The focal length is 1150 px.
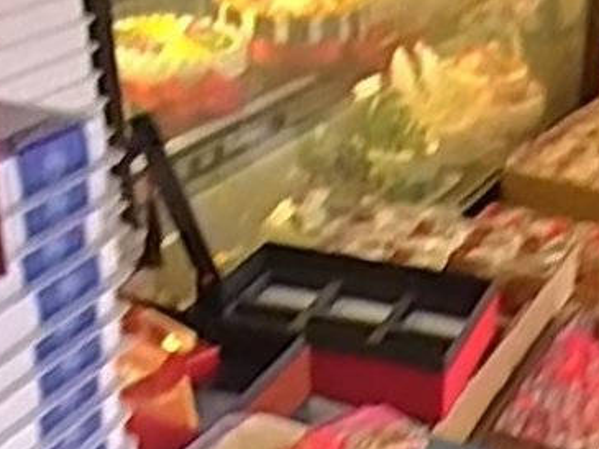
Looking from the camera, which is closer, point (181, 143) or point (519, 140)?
point (181, 143)

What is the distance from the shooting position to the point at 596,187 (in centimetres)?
255.4

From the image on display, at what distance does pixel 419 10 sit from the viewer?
2299 millimetres

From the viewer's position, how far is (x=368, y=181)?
2.380 m

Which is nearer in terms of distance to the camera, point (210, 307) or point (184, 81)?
point (210, 307)

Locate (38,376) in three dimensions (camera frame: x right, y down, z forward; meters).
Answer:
(-0.151, 0.089, 0.691)

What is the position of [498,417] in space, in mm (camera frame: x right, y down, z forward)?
(267, 259, 1523)

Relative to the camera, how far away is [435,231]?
1892mm

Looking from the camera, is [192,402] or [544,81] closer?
[192,402]

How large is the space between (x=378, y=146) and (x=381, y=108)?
0.390ft

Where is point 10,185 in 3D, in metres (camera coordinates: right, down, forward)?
(-0.152, -0.020, 0.639)

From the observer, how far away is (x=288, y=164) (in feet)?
7.067

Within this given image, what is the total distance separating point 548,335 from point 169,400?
2.348 ft

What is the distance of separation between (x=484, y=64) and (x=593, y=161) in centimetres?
41.5

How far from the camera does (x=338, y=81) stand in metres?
2.184

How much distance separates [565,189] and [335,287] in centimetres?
113.7

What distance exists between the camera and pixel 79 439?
0.744 metres

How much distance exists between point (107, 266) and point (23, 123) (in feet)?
0.325

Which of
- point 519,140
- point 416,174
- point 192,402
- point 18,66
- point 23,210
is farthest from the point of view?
point 519,140

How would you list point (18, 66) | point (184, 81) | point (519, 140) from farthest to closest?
point (519, 140)
point (184, 81)
point (18, 66)

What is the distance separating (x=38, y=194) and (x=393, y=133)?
186.2cm

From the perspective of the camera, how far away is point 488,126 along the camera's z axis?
270.6cm

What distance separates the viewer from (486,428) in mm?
1516
